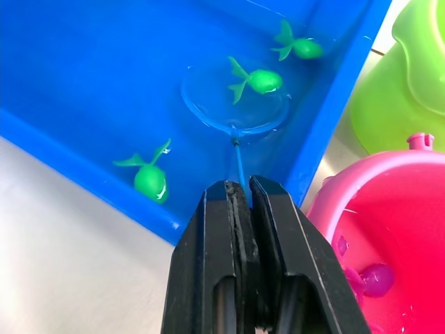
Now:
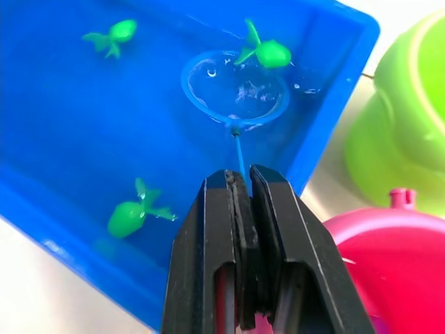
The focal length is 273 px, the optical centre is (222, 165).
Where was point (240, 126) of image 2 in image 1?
moved
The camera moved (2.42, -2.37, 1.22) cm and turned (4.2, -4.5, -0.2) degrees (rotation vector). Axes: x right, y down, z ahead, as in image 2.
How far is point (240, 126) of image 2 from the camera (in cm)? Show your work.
Same point in image 1: it moved, so can't triangulate
Depth by eye ≈ 18.1 cm
